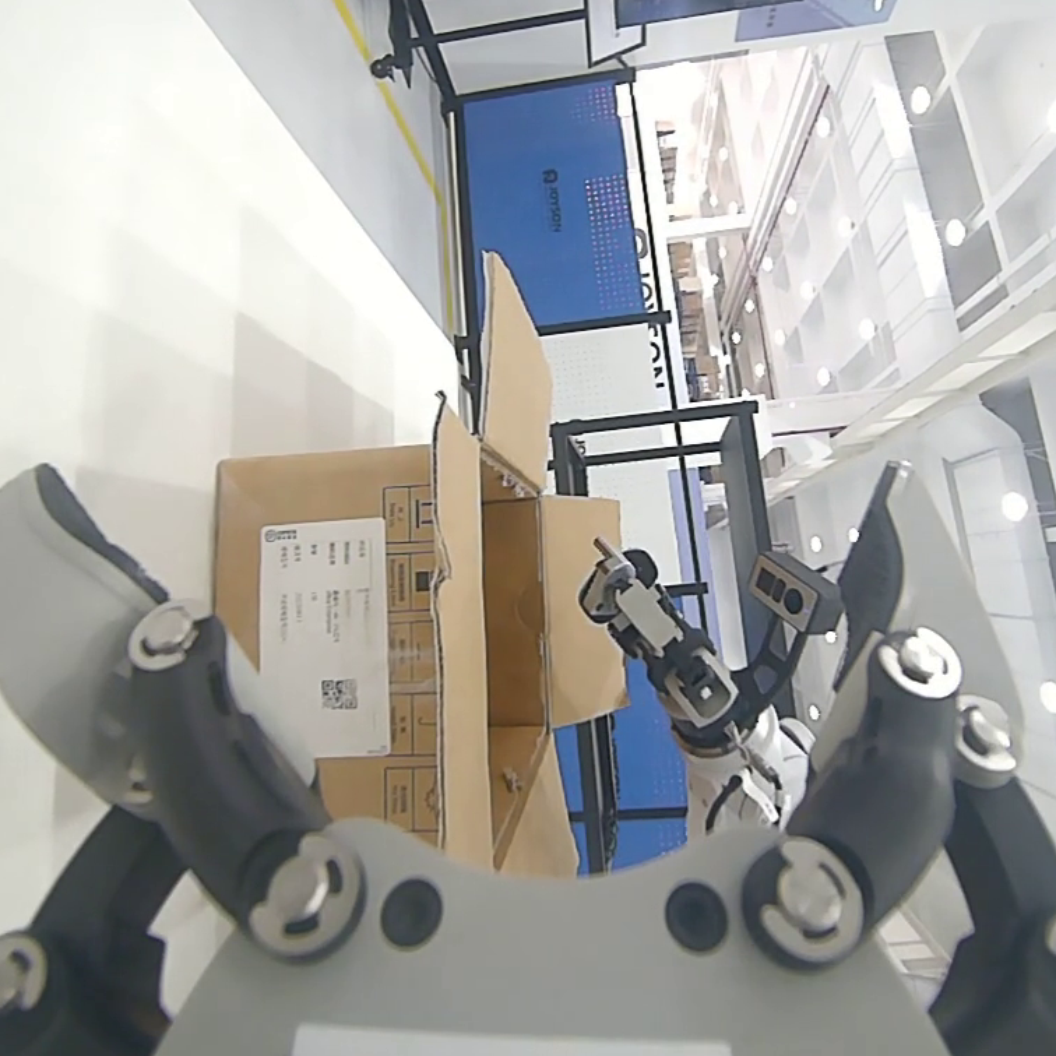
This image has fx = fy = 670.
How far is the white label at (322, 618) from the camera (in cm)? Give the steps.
Real size ~ 12.6 cm
Endpoints: (320, 521), (326, 757)
Apparent size = sqrt((326 - 320)**2 + (757 - 521)**2) = 236 px
Depth = focal length * real size / apparent size = 670 * 12.6 / 236 = 35.8 cm
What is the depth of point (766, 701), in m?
0.49
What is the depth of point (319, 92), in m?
2.10
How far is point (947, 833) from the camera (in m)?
0.07
